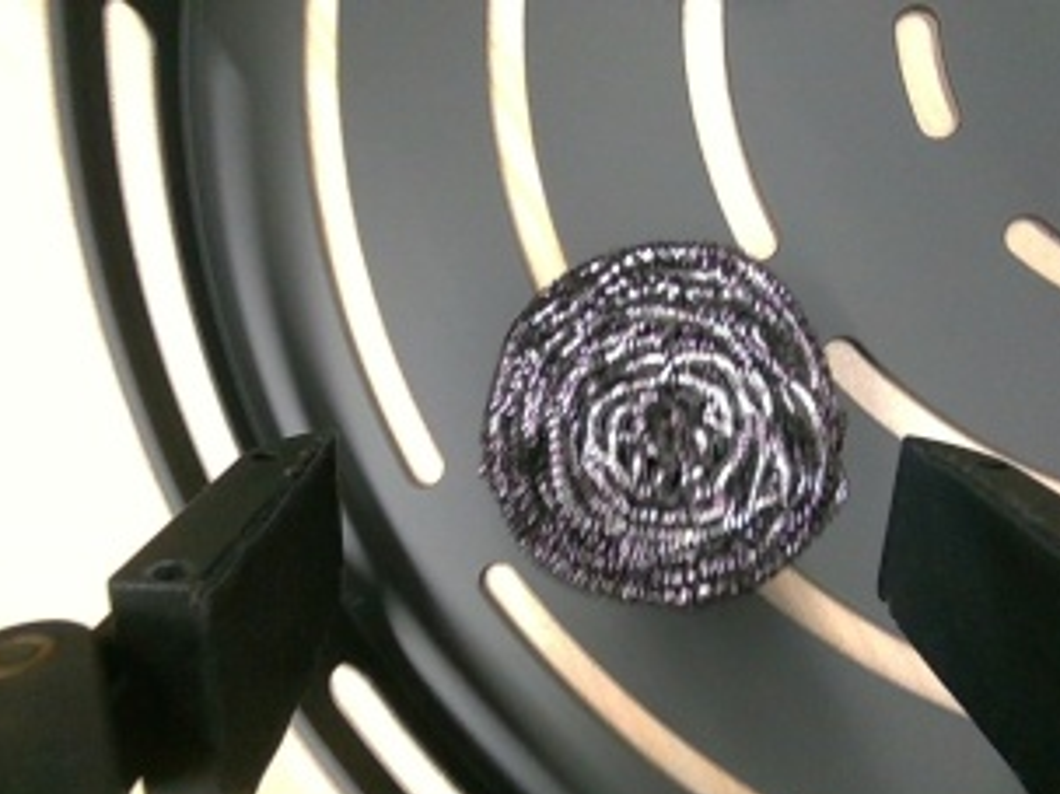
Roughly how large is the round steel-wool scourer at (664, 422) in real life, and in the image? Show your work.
Actual size ≈ 5.6 cm
Opposite edges: (664, 246), (664, 603)
Size in the image = 603 - 246 = 357 px
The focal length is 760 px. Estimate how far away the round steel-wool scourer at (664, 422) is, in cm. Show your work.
Distance = focal length × actual size / size in the image = 760 × 5.6 / 357 = 11.9 cm
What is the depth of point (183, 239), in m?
0.165
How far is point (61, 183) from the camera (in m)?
0.172
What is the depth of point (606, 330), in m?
0.118
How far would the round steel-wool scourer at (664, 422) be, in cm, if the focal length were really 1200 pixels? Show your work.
Distance = focal length × actual size / size in the image = 1200 × 5.6 / 357 = 18.8 cm
